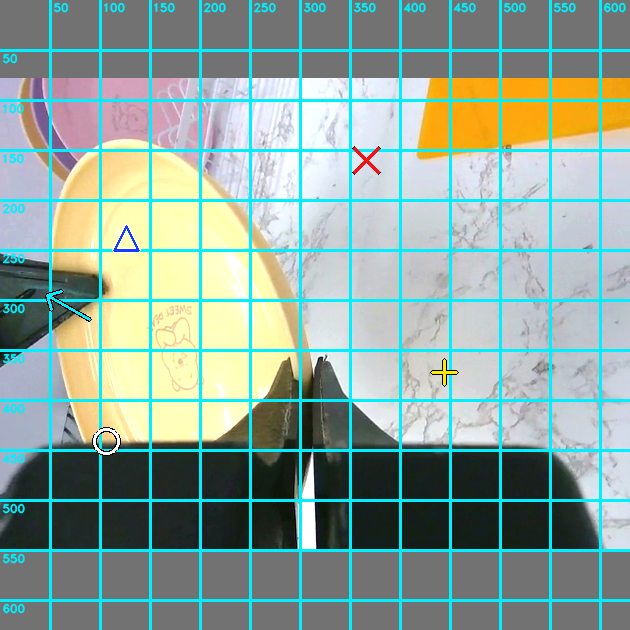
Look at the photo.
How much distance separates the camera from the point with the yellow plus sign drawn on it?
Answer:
about 0.295 metres
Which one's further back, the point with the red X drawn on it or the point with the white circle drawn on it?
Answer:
the point with the red X drawn on it
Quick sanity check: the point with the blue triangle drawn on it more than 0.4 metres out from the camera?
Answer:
no
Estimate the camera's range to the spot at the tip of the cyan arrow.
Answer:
about 0.222 metres
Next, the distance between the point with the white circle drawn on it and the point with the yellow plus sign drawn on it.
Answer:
about 0.238 metres
